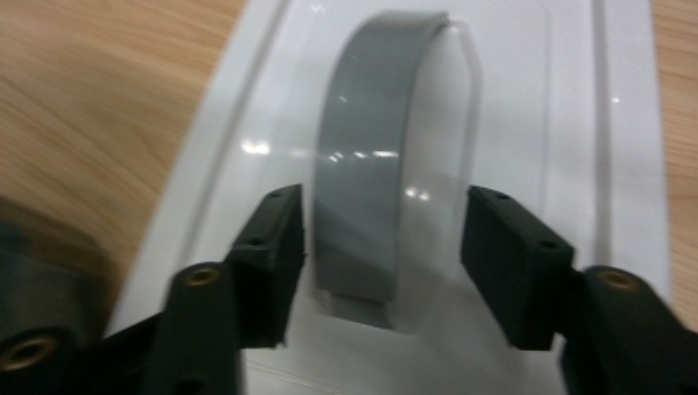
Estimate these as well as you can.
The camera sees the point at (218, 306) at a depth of 2.3 inches.
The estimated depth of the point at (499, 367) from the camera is 4.4 inches.
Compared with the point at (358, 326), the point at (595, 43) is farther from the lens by 1.0 inches.
